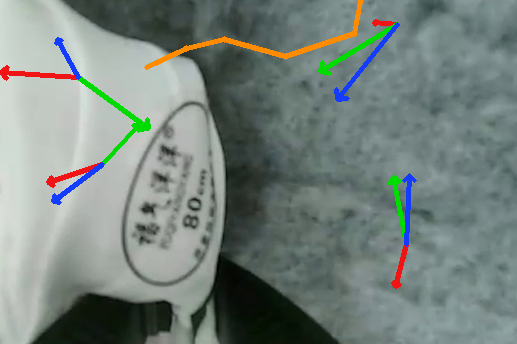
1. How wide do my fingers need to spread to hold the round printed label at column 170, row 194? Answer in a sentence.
It measures about 17 mm.
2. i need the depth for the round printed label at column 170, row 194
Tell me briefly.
Depth: 95 mm.
